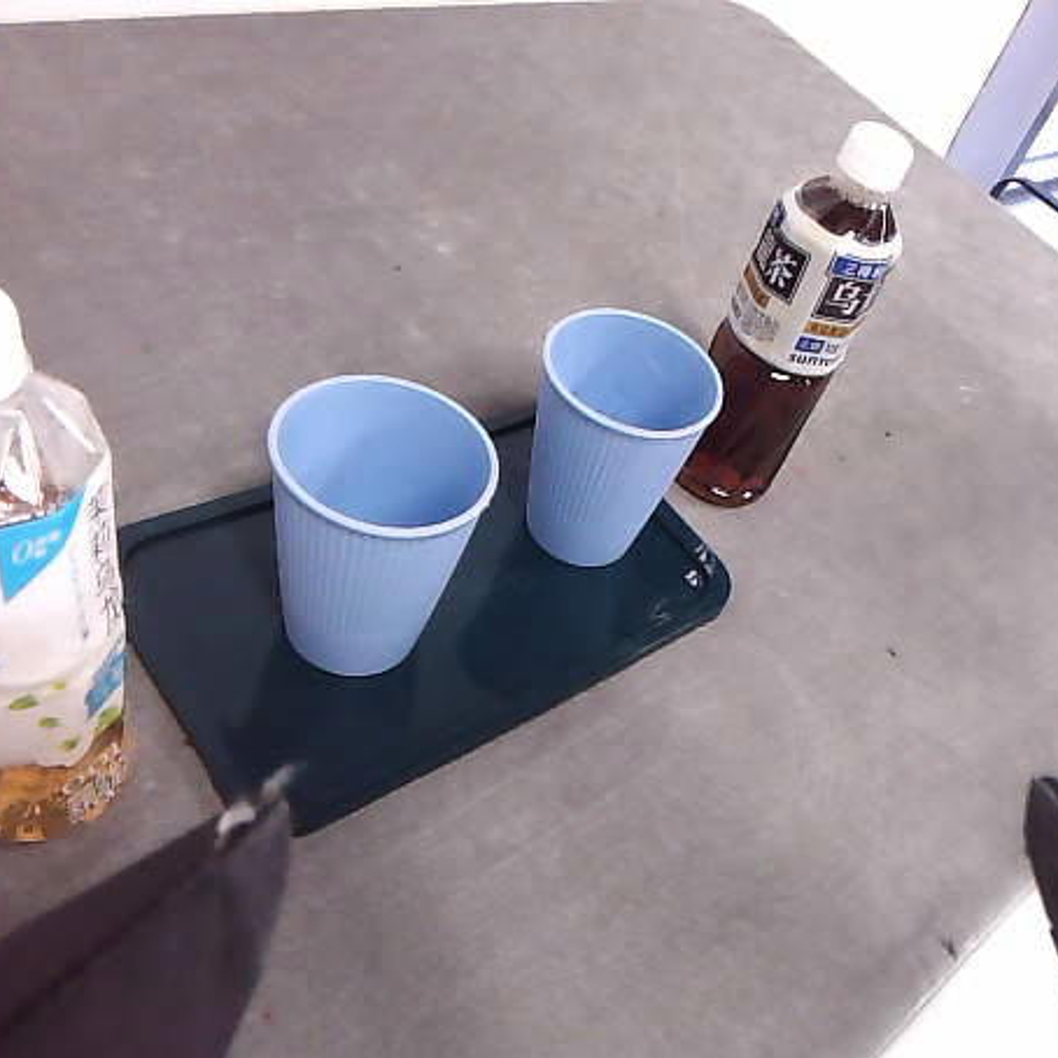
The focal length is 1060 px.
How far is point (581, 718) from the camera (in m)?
0.482
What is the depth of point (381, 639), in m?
0.433
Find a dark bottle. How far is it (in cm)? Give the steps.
Pixel: (807, 315)
Edges: (736, 281), (849, 343)
Size in the image = √((849 − 736)² + (343 − 281)²) = 129 px
Actual size ≈ 6.3 cm
Distance = focal length × actual size ÷ size in the image = 1060 × 6.3 ÷ 129 = 51.8 cm
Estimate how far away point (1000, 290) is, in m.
0.886
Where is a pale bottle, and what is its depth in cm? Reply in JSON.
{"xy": [3, 562], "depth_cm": 26.1}
